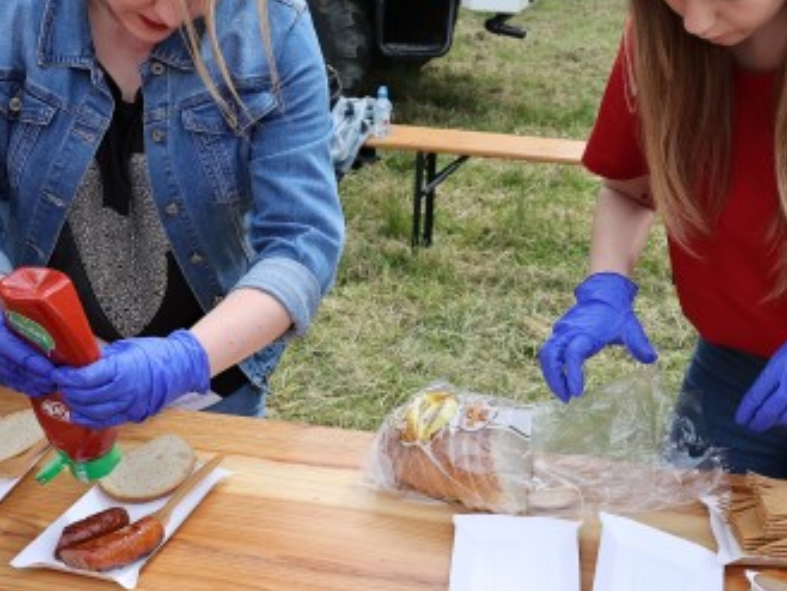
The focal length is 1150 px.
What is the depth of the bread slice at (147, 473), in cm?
145.8
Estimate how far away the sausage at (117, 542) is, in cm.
131.3
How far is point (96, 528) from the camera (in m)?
1.342
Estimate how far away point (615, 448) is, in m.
1.565
